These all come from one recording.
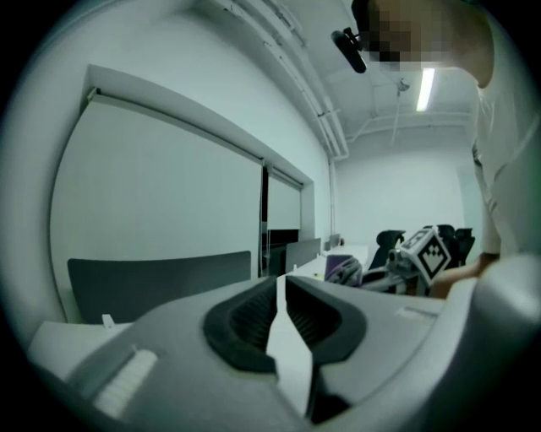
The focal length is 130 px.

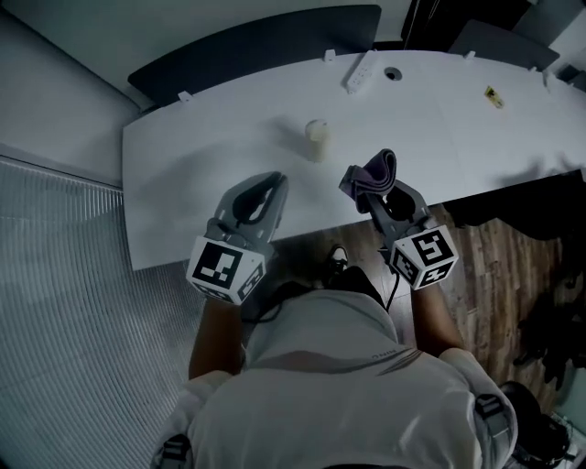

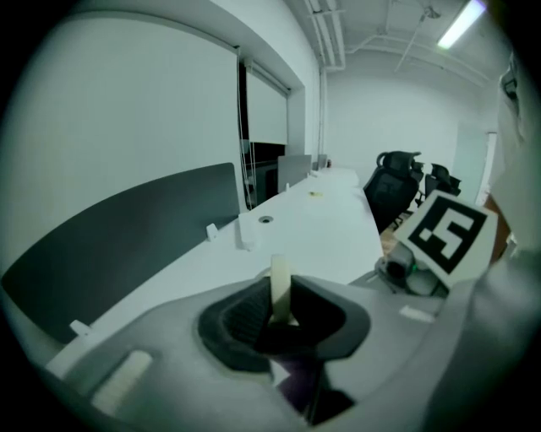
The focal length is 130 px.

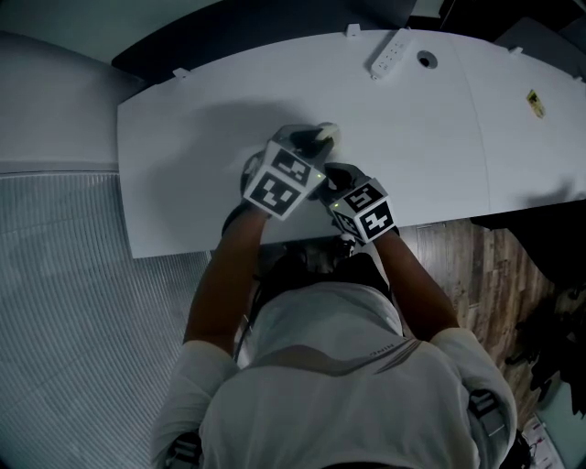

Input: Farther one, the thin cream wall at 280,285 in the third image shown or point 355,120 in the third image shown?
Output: point 355,120 in the third image shown
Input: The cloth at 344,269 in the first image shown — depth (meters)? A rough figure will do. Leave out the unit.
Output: 0.2
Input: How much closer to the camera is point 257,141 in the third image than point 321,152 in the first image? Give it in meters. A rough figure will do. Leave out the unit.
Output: 1.4
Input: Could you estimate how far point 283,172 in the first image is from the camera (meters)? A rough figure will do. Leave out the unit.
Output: 1.5
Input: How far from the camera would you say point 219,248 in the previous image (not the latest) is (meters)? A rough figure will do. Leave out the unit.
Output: 0.4
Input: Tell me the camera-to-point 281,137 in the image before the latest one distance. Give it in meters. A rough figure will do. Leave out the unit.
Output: 1.3
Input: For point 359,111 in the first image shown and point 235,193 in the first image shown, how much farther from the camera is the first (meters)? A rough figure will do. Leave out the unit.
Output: 1.1
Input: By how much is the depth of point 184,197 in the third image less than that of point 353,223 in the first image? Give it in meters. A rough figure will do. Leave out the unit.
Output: 2.2
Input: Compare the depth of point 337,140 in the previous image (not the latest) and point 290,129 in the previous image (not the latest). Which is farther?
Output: point 337,140 in the previous image (not the latest)
